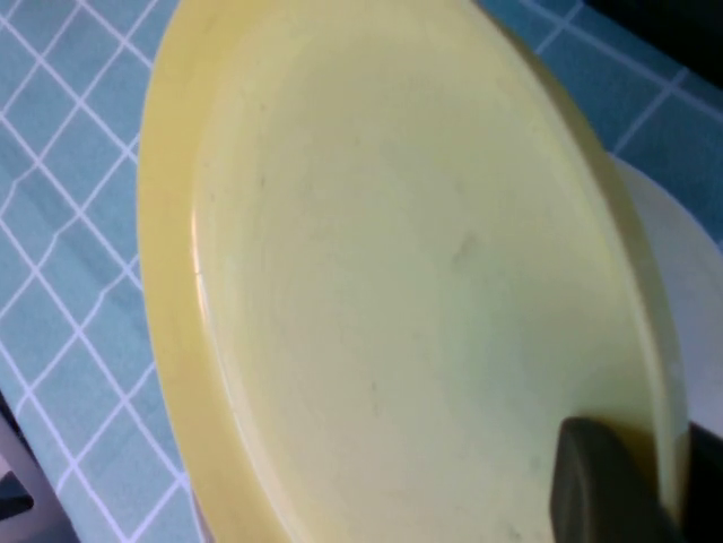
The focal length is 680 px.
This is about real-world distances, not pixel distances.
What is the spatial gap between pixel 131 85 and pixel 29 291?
126mm

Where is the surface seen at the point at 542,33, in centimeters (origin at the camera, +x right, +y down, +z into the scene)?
(8.1, -10.4, 29.1)

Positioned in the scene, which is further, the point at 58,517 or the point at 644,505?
the point at 58,517

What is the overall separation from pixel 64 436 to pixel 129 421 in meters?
0.040

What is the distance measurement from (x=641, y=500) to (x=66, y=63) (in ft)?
1.285

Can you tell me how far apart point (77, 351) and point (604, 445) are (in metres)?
0.323

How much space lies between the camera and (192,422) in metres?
0.239

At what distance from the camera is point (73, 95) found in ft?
1.249

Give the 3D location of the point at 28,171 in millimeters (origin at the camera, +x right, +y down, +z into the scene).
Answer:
(-183, -61, 389)

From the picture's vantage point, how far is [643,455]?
11.6 centimetres

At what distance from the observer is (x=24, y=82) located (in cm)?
40.2

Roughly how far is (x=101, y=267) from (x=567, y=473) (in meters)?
0.308

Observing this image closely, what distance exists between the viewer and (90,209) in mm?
366

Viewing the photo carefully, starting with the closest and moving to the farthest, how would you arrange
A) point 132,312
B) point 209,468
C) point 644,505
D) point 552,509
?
point 644,505 < point 552,509 < point 209,468 < point 132,312

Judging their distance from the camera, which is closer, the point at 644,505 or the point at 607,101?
the point at 644,505

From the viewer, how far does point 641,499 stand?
8.6cm

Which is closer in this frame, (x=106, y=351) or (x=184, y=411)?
(x=184, y=411)

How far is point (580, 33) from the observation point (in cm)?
28.4

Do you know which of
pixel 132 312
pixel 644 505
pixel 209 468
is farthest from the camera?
pixel 132 312

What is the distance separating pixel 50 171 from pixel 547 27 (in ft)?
0.883

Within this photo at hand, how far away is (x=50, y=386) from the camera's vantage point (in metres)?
0.369

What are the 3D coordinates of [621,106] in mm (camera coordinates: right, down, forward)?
(107, -68, 272)

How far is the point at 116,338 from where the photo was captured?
0.358 meters
